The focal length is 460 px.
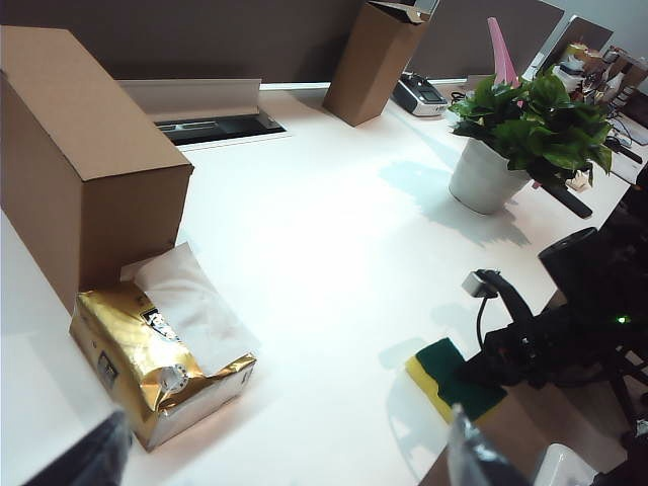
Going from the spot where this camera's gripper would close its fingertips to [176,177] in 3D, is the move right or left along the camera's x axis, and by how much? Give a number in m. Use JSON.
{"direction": "left", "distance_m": 0.123}

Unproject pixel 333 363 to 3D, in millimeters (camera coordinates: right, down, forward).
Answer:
(1, 136, 520)

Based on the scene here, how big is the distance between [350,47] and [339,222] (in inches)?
18.01

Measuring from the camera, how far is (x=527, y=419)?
1.733 metres

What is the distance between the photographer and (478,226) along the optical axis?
3.068ft

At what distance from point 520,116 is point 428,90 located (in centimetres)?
53.4

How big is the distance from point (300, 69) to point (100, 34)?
1.511 feet

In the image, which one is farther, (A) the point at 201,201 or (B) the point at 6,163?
(A) the point at 201,201

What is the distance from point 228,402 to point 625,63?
281.2 cm

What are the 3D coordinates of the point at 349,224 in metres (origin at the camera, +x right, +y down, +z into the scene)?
(0.028, -0.033, 0.751)

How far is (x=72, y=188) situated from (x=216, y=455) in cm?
24.7

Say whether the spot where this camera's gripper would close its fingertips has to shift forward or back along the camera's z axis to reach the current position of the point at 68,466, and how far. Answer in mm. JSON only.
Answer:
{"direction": "back", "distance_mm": 18}

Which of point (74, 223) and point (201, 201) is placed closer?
point (74, 223)

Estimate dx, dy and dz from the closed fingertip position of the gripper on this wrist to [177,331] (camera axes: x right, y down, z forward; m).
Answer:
(-0.124, 0.037, 0.302)

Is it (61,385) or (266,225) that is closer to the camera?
(61,385)

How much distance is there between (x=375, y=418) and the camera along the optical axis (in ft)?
1.599

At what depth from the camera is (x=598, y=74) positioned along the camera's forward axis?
245.6 centimetres

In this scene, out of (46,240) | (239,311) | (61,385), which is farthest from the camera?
(239,311)

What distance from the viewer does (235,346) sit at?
42.4 centimetres

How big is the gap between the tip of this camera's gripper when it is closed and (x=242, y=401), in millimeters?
374

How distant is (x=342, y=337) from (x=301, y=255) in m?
0.141

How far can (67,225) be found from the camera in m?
0.376

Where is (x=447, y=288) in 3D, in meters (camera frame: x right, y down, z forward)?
(0.180, 0.069, 0.722)

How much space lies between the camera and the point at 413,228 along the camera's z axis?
2.697ft

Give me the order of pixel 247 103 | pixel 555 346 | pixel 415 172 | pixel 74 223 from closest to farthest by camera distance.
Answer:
pixel 74 223
pixel 555 346
pixel 247 103
pixel 415 172

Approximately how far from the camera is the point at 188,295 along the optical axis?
0.433 meters

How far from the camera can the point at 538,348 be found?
18.89 inches
